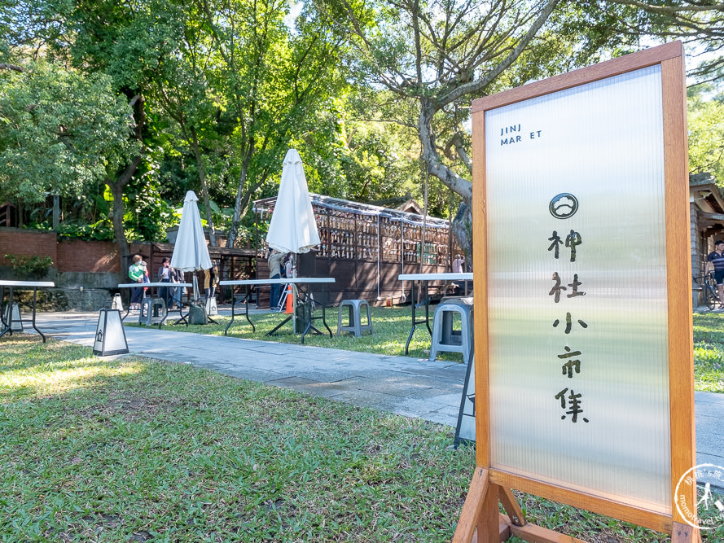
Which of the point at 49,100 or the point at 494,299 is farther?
the point at 49,100

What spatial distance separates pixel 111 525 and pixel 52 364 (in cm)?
384

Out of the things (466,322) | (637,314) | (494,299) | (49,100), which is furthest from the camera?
(49,100)

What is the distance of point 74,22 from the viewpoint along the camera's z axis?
1359 centimetres

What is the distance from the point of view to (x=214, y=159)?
64.8ft

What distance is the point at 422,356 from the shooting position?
5550 mm

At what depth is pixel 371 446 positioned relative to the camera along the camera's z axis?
2.60m

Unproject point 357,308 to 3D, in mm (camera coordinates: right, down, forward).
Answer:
(-65, 572, 7697)

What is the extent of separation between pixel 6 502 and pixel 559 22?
13.1 metres

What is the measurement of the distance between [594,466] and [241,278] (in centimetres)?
1708

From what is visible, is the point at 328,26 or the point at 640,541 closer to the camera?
the point at 640,541

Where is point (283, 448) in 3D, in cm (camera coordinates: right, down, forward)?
(-41, 91, 258)

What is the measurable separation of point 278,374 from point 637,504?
351 cm

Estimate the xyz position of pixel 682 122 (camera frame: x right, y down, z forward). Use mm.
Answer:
(821, -383, 1320)

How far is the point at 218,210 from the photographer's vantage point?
70.5ft

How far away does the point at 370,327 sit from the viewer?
8039 millimetres

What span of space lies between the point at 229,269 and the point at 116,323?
1195cm

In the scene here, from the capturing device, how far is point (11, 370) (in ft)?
15.4

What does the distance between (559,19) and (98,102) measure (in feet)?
36.0

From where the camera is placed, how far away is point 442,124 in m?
15.6

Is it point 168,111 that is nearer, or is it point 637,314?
point 637,314

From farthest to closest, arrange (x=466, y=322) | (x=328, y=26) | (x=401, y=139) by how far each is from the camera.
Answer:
(x=401, y=139) > (x=328, y=26) > (x=466, y=322)

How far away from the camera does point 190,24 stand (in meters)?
15.1
